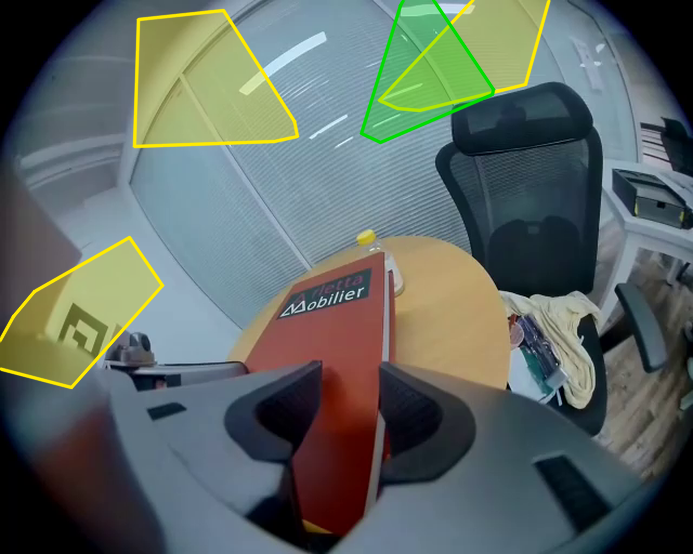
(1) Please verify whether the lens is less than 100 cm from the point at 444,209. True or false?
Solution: True
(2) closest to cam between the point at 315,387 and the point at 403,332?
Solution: The point at 315,387
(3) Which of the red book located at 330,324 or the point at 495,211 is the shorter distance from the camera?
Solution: The red book located at 330,324
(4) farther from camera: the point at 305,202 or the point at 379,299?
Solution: The point at 305,202
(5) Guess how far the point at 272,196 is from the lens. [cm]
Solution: 77.2 cm
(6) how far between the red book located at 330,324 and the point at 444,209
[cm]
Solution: 87.7 cm
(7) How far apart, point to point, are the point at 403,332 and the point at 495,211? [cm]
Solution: 44.7 cm
